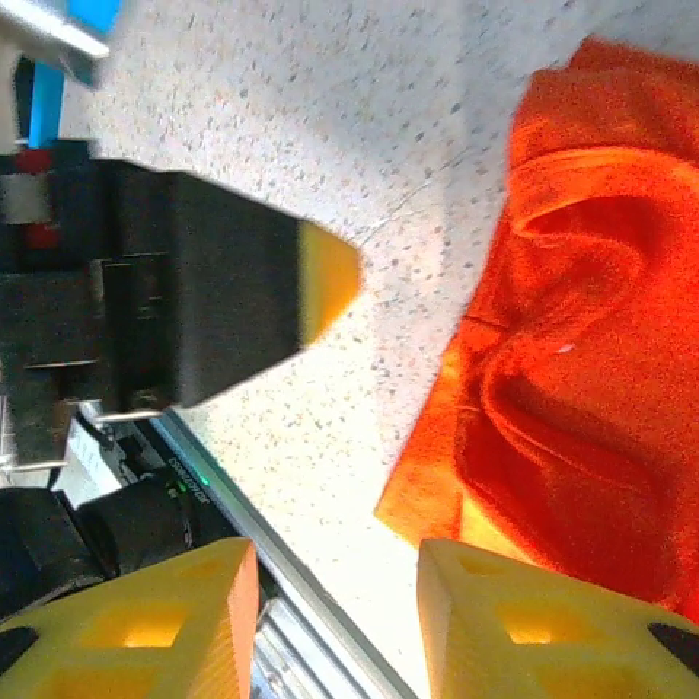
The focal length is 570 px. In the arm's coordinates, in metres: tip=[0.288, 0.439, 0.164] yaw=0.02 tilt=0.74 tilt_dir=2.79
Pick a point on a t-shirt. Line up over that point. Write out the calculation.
T-shirt: pixel (647, 335)
Spot straight below the gripper: (583, 397)
Offset right in the picture ≈ 0.016 m
Offset up in the picture ≈ 0.022 m
Picture right, in the arm's axes = (cos(yaw), sin(yaw)) = (cos(0.02), sin(0.02)) = (1.000, 0.020)
Picture up, in the arm's axes = (-sin(yaw), cos(yaw)) = (-0.020, 1.000)
Move = offset right × picture right + offset up × picture up = 0.016 × (1.000, 0.020) + 0.022 × (-0.020, 1.000) = (0.016, 0.022) m
New position = tip + move = (0.288, 0.439) + (0.016, 0.022) = (0.304, 0.461) m
Distance to move = √(0.016² + 0.022²) = 0.027 m
Lined up before moving (within 0.02 m)? 0.027 ≥ 0.02, so no
